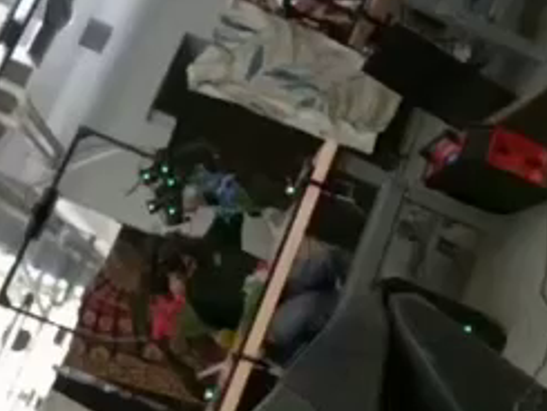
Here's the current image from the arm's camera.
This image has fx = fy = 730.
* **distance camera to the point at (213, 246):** 298 cm
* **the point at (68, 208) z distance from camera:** 371 cm
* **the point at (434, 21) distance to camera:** 339 cm
